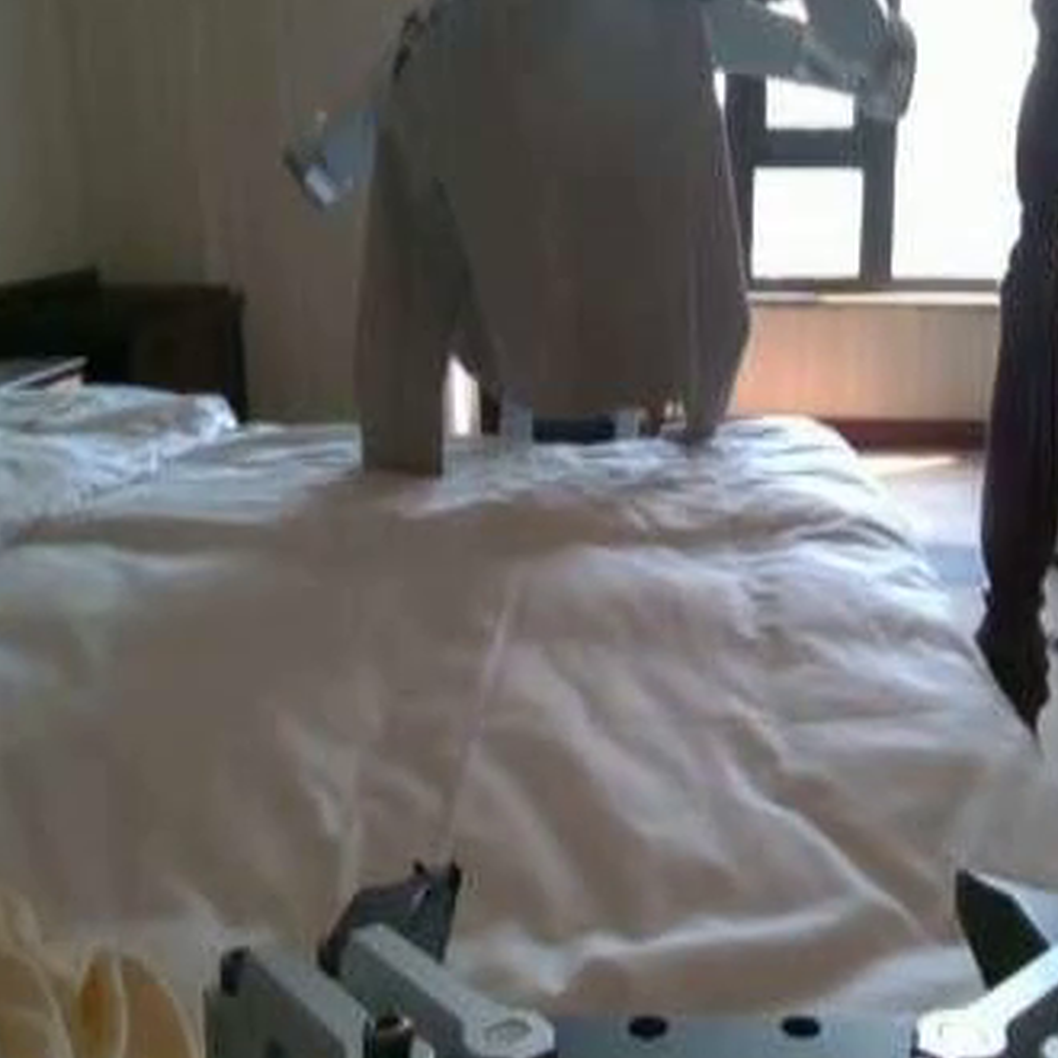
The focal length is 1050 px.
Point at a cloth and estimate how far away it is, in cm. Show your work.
Pixel: (553, 238)
Edge pixels: (373, 205), (732, 205)
Size in pixels = 732 − 373 = 359 px
Real size ≈ 49.8 cm
Distance = focal length × real size ÷ size in pixels = 1050 × 49.8 ÷ 359 = 145.7 cm
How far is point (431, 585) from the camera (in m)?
1.046
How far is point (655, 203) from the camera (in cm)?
143.5
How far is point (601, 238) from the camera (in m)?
1.431
